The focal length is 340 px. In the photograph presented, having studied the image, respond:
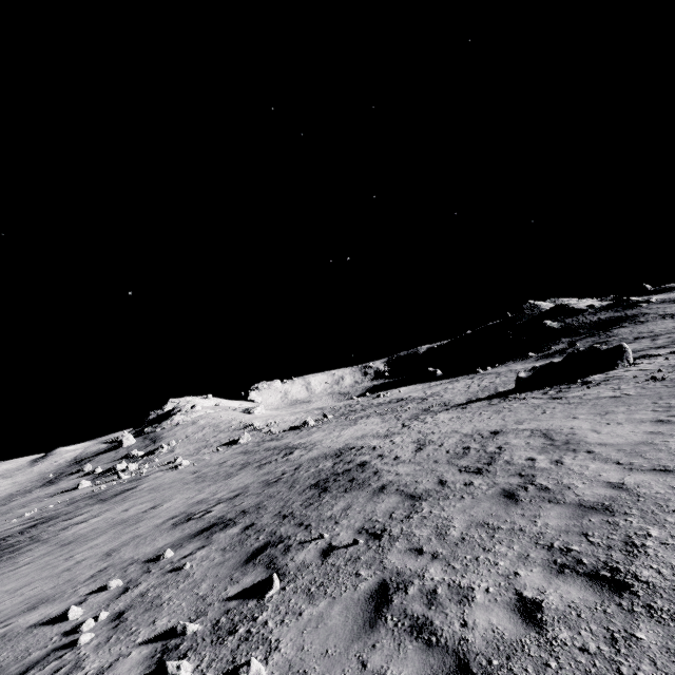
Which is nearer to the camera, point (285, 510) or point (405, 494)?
point (405, 494)

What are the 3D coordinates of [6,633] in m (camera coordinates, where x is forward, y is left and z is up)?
(6.94, 6.80, -6.08)

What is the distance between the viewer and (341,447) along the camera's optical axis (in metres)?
22.5

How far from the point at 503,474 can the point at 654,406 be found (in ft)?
25.1

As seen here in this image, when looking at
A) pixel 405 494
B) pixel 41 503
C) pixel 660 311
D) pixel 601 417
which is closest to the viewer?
pixel 405 494

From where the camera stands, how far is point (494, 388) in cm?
3938

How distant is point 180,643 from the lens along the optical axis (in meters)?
5.04

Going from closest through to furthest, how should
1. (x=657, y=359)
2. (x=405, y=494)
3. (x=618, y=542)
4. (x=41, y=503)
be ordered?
(x=618, y=542) → (x=405, y=494) → (x=657, y=359) → (x=41, y=503)

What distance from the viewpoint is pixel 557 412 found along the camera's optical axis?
51.0 feet

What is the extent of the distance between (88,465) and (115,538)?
2707 inches

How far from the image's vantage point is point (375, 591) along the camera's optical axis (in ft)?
16.6

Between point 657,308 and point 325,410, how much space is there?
78601 millimetres

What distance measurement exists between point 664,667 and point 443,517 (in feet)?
14.6

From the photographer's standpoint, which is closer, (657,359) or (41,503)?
(657,359)

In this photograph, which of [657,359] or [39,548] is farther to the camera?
[657,359]

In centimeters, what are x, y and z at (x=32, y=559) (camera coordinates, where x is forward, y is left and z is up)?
(1280, 1158, -842)

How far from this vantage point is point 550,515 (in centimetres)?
604

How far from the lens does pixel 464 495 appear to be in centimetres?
813

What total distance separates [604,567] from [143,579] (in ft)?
30.3

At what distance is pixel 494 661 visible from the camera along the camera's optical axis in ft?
10.9

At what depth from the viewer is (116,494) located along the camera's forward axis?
28.4m

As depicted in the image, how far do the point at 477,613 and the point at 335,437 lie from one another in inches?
1063

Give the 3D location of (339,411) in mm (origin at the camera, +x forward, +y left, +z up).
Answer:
(66375, -311, -14623)
